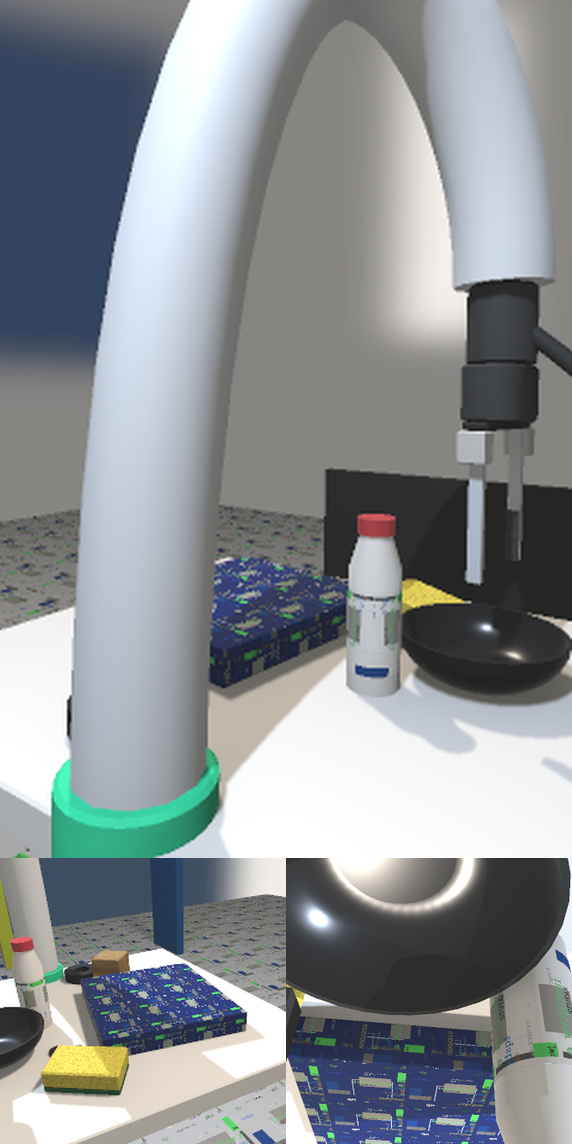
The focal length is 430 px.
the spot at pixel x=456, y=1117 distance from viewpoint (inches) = 13.3
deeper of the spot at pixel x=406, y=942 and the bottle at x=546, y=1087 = spot at pixel x=406, y=942
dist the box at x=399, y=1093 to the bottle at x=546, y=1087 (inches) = 6.5
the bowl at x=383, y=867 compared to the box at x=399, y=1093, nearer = bowl
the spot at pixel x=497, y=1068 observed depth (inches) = 7.3
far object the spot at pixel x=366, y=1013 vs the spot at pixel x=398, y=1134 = spot at pixel x=398, y=1134
